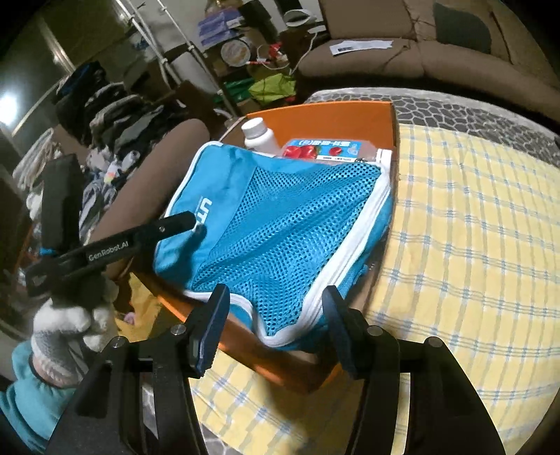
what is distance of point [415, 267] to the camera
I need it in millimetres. Point [415, 267] sits about 182 millimetres away.
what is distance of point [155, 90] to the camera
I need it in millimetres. Point [155, 90] sits about 799 millimetres away.
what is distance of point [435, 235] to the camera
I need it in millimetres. Point [435, 235] sits about 187 millimetres away.
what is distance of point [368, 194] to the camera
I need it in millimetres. Point [368, 194] sits about 156 millimetres away.
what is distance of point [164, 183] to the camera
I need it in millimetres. Point [164, 183] sits about 666 millimetres away.
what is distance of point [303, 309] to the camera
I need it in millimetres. Point [303, 309] sits about 131 millimetres away.
